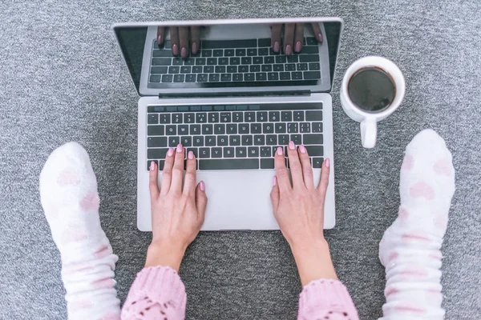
> Estimate the distance from the camera to the laptop keyboard at column 235, row 134. In cm, please.
around 91.6 centimeters
> Determine the distance from the spot at column 402, row 178 to the laptop at column 233, row 106. In cm, please.
around 29.2 centimeters
> Is the gap between the camera and the laptop hinge at column 237, row 94 smaller than 190 centimeters?
yep
